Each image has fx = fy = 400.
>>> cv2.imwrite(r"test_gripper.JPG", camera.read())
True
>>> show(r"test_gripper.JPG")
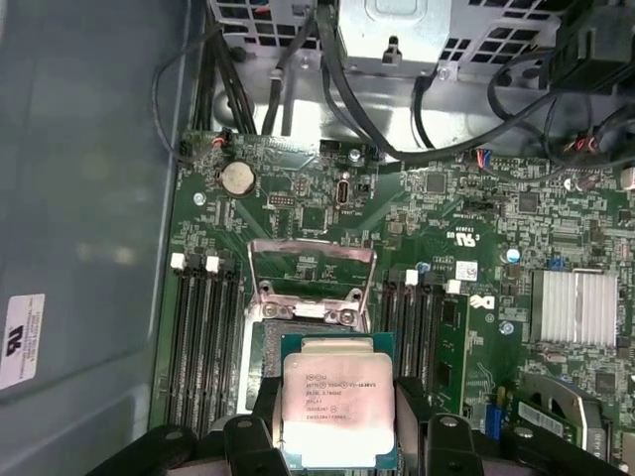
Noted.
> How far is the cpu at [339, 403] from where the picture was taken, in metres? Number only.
0.152
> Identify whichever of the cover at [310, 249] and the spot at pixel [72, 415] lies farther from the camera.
cover at [310, 249]
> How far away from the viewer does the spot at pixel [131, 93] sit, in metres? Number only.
0.190
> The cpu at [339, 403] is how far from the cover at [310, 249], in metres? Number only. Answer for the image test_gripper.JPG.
0.109
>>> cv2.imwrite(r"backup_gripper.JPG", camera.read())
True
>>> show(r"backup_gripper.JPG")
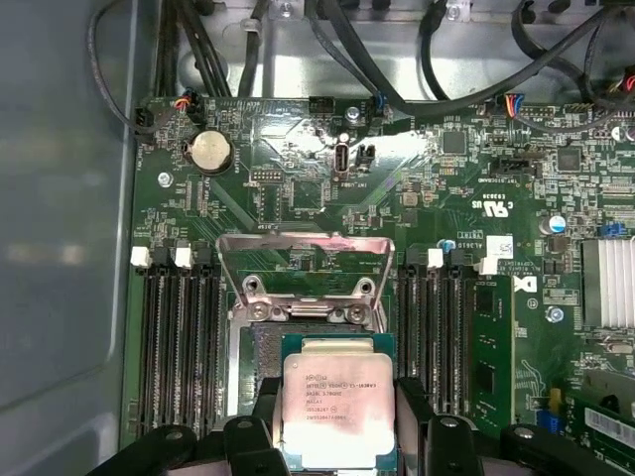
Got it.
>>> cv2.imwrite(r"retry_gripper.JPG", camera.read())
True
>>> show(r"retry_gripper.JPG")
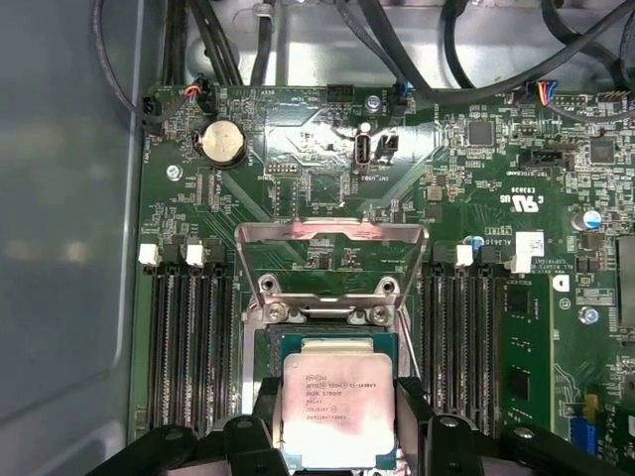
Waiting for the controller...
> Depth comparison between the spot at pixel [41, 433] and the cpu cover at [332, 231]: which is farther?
cpu cover at [332, 231]
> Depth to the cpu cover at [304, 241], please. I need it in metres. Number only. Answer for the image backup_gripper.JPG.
0.196
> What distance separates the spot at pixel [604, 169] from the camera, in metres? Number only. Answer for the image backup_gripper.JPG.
0.197
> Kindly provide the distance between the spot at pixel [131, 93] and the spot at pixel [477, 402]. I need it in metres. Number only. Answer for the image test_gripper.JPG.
0.256
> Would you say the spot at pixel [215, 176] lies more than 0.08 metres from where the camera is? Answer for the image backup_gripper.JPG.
Yes.
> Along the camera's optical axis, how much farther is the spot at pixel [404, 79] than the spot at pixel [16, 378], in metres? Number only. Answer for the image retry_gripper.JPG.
0.047
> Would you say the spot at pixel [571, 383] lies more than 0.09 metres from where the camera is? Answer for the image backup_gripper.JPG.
Yes.
